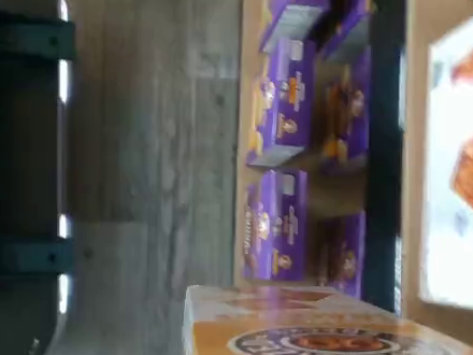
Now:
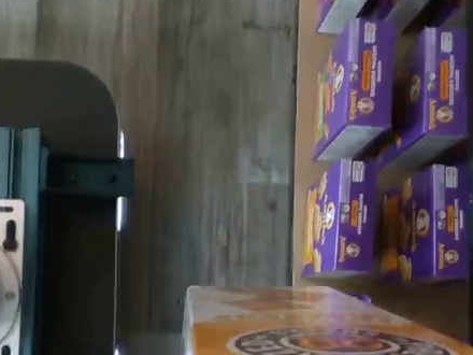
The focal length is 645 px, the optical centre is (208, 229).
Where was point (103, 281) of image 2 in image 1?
[47, 143]
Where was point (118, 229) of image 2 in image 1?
[61, 96]
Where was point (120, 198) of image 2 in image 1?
[61, 61]
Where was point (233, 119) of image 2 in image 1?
[182, 13]
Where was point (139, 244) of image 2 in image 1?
[89, 135]
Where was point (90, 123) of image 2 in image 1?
out of view
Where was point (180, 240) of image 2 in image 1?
[129, 132]
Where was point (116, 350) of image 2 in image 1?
[63, 214]
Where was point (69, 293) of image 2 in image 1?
[14, 154]
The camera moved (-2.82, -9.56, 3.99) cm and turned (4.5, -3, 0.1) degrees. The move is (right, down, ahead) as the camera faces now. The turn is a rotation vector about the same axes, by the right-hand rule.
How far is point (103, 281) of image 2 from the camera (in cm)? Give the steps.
Same point in image 1: (47, 143)
Lens distortion: small
Without the rotation = (47, 143) rotated by (-4.5, 3, -0.1) degrees = (83, 195)
Shift in y = 195 − 281 = -86 px
Pixels from centre = 195 − 229 = -34 px
Depth = (focal length × move down − pixels from centre × move ahead) / shift = (645 × (-9.56) − (-34) × 3.99) / (-86) = (-6166.2 − (-135.66)) / (-86) = -6030.54 / (-86) = 70.1 cm
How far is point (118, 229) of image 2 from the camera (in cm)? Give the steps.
Same point in image 1: (61, 96)
Lens distortion: small
Without the rotation = (61, 96) rotated by (-4.5, 3, -0.1) degrees = (98, 149)
Shift in y = 149 − 229 = -80 px
Pixels from centre = 149 − 229 = -80 px
Depth = (focal length × move down − pixels from centre × move ahead) / shift = (645 × (-9.56) − (-80) × 3.99) / (-80) = (-6166.2 − (-319.2)) / (-80) = -5847 / (-80) = 73.1 cm
